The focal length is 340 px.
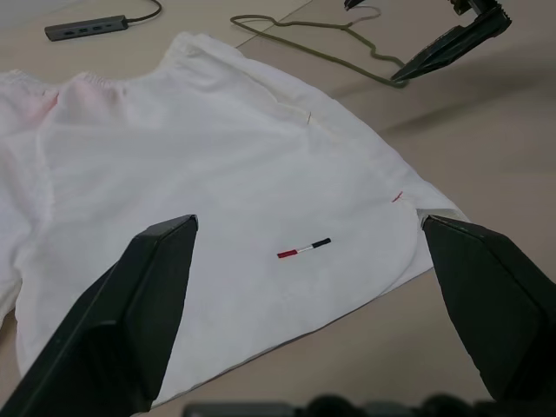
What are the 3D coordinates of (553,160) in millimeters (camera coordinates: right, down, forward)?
(214, -38, 261)

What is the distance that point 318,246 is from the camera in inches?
8.72

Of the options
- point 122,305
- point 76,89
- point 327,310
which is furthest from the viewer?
point 76,89

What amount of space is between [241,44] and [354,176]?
1.015ft

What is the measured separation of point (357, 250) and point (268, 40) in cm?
36.5

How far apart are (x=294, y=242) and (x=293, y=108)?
157 millimetres

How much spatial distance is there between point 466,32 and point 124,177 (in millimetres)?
292

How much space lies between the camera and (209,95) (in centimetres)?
35.3

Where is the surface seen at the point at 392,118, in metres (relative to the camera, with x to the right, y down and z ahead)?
(0.106, -0.084, 0.316)

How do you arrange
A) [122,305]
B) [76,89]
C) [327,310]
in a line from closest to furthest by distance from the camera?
[122,305], [327,310], [76,89]

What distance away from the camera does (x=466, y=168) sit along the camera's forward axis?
0.861 ft

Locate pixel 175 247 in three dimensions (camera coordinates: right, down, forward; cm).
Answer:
(-2.5, 0.9, 8.4)

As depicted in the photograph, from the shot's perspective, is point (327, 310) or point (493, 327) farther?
point (327, 310)

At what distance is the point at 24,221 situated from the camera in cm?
25.3

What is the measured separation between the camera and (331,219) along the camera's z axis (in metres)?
0.235

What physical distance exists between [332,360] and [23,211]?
252 mm

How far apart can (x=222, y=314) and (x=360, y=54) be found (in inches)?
14.04

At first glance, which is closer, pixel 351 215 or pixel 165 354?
pixel 165 354

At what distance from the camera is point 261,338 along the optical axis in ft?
0.607

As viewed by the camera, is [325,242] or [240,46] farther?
[240,46]

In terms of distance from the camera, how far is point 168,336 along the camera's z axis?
78 millimetres

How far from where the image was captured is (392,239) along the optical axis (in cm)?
22.1

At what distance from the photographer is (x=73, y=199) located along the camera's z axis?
266mm
